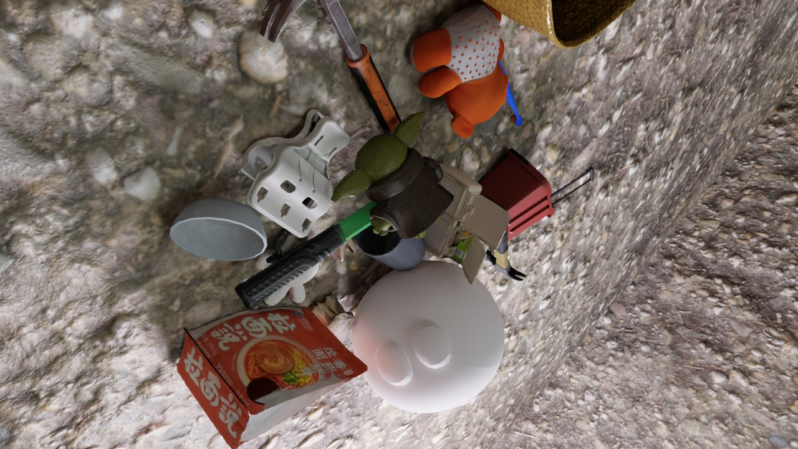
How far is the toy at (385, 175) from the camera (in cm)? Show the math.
Opposite edges: (422, 112), (375, 233)
Real span ~ 17.5 cm
Span in the image = sqrt((422 - 375)**2 + (233 - 112)**2) = 130 px
Focal length ~ 570 px
Depth = focal length * real span / span in the image = 570 * 17.5 / 130 = 76.7 cm
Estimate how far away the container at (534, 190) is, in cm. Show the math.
Opposite edges: (508, 227), (594, 174)
Real span ~ 19.8 cm
Span in the image = sqrt((594 - 508)**2 + (227 - 174)**2) = 101 px
Depth = focal length * real span / span in the image = 570 * 19.8 / 101 = 111.7 cm
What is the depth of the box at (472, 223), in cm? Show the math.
Opposite edges: (466, 174), (467, 281)
Real span ~ 17.3 cm
Span in the image = sqrt((467 - 466)**2 + (281 - 174)**2) = 107 px
Depth = focal length * real span / span in the image = 570 * 17.3 / 107 = 92.2 cm
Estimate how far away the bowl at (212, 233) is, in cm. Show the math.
Opposite edges: (170, 229), (267, 240)
Real span ~ 11.2 cm
Span in the image = sqrt((267 - 170)**2 + (240 - 229)**2) = 98 px
Depth = focal length * real span / span in the image = 570 * 11.2 / 98 = 65.1 cm
